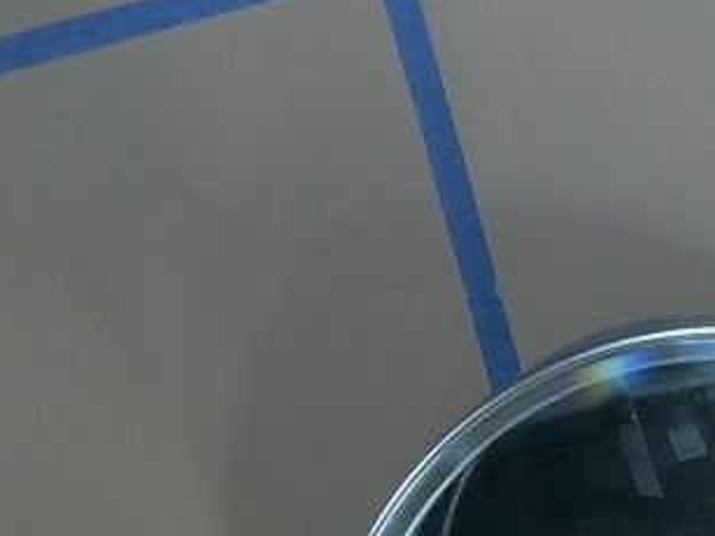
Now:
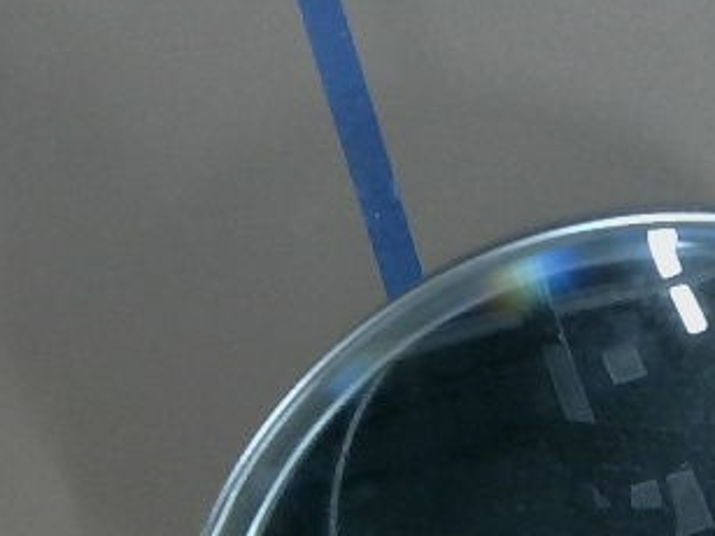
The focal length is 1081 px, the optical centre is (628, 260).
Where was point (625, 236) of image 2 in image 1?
[691, 344]
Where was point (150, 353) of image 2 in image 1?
[293, 422]
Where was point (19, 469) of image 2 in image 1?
[185, 516]
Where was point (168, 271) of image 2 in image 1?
[311, 355]
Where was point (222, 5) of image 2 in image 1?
[361, 138]
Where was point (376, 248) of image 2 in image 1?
[480, 338]
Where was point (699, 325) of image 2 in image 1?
out of view
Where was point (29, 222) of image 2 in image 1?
[201, 313]
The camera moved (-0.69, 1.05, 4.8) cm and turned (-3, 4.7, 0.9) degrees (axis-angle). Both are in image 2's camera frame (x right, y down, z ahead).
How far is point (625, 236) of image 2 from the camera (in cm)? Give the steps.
In image 1: (691, 344)
Lens distortion: small
With the camera's turn undone = (691, 344) rotated by (3, -4.7, -0.9) degrees = (603, 287)
Disparity in y = 287 - 236 = 51 px
Pixels from centre = 287 - 260 = 27 px
Depth = (focal length × move down - pixels from centre × move ahead) / disparity = (1081 × 1.05 - 27 × 4.8) / 51 = (1135.05 - 129.6) / 51 = 1005.45 / 51 = 19.7 cm
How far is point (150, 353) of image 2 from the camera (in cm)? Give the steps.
In image 1: (293, 422)
Lens distortion: small
With the camera's turn undone = (293, 422) rotated by (3, -4.7, -0.9) degrees = (198, 374)
Disparity in x = 198 - 150 = 48 px
Pixels from centre = 198 - 628 = -430 px
Depth = (focal length × move right - pixels from centre × move ahead) / disparity = (1081 × (-0.69) - (-430) × 4.8) / 48 = (-745.89 - (-2064)) / 48 = 1318.11 / 48 = 27.5 cm
